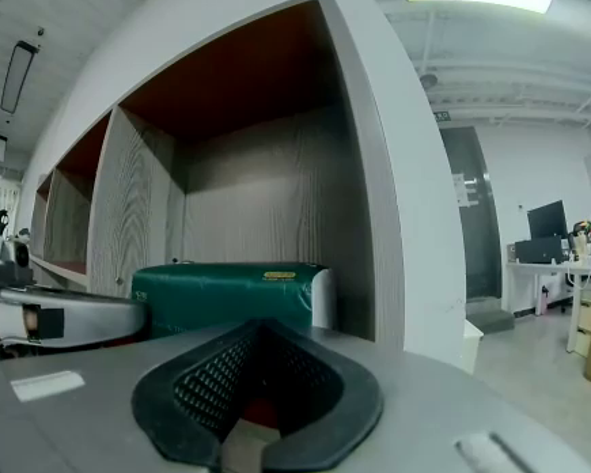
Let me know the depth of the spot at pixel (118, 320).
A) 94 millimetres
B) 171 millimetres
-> A
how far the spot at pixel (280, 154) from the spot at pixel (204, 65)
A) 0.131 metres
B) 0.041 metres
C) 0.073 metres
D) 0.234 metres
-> A
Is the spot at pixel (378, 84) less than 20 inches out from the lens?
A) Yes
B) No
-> A
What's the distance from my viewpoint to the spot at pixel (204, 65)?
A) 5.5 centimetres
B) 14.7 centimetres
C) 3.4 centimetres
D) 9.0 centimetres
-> B
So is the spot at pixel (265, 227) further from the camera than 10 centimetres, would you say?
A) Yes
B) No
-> A
